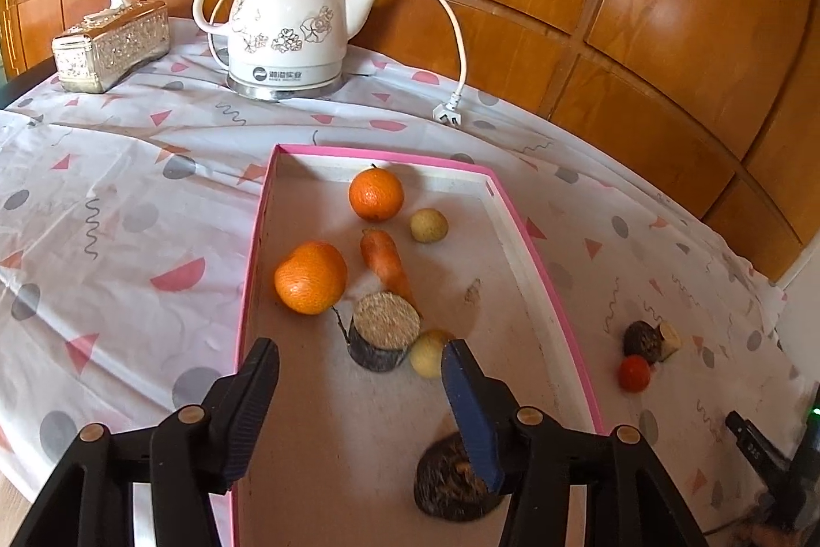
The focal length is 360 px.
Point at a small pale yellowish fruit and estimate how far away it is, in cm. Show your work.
Pixel: (427, 223)
Edge pixels: (426, 208), (431, 242)
Apparent size = sqrt((431 - 426)^2 + (242 - 208)^2) = 34 px
True size ≈ 2.4 cm
Distance from the camera = focal length * true size / apparent size = 360 * 2.4 / 34 = 25.4 cm
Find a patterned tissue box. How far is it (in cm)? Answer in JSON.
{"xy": [113, 41], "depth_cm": 33.8}
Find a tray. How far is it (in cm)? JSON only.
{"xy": [327, 520], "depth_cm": 12.8}
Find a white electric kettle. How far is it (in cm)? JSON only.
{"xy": [292, 23], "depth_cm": 31.6}
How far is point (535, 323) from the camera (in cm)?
21.9
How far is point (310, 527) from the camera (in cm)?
12.5
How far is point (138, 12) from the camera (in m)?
0.358
